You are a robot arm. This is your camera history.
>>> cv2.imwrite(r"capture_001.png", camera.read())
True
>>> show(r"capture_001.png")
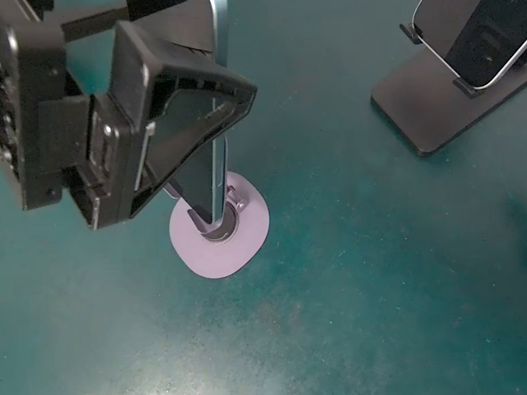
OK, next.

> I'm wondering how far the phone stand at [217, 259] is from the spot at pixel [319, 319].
Around 3.6 in.
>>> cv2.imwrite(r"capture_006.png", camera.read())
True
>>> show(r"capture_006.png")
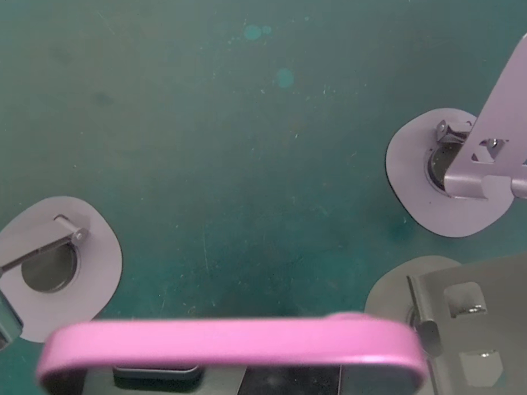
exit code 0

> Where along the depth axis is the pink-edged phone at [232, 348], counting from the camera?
Around 2.4 in.
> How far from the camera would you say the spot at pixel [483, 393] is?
Around 6.6 in.
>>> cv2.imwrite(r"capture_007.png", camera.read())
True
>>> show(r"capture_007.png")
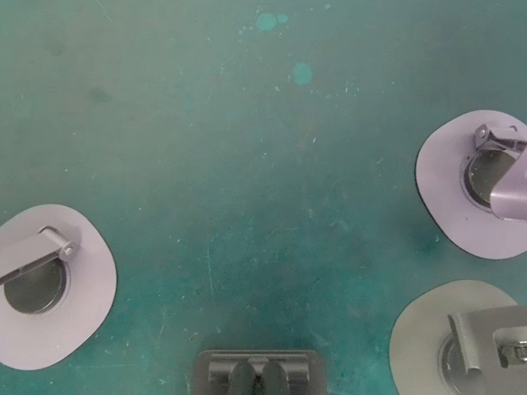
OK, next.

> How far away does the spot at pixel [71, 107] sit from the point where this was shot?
Around 9.7 in.
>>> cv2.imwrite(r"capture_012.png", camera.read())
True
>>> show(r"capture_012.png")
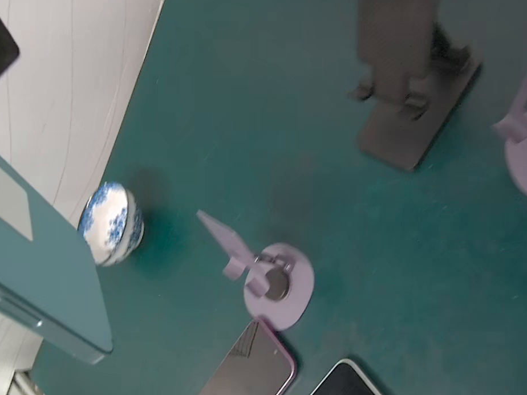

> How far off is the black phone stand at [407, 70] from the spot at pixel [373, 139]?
Around 3.5 in.
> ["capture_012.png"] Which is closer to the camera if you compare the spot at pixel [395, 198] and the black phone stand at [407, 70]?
The black phone stand at [407, 70].
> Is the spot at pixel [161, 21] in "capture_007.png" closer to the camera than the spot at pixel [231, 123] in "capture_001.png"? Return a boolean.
False
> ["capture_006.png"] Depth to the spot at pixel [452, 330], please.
Around 7.0 in.
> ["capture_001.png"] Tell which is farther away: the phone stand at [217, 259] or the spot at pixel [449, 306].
The phone stand at [217, 259].
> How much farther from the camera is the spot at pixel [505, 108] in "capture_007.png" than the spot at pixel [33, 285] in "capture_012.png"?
5.1 in.
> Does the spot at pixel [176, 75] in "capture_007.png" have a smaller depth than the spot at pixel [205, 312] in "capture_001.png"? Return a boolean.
True
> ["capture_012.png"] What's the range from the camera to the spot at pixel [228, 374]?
Around 16.0 in.
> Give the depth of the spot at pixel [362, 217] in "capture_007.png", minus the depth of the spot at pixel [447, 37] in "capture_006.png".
-2.9 in.
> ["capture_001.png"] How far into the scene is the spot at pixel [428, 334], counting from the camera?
Around 10.3 in.
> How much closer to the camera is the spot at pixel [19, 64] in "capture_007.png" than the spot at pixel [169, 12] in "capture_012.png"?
18.9 in.
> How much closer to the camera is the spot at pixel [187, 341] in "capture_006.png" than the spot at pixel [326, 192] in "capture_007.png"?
6.7 in.
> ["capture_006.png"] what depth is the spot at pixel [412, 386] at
Around 2.6 in.
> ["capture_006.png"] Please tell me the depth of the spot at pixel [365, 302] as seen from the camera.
Around 9.4 in.
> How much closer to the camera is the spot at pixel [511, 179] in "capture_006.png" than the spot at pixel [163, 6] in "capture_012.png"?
21.3 in.
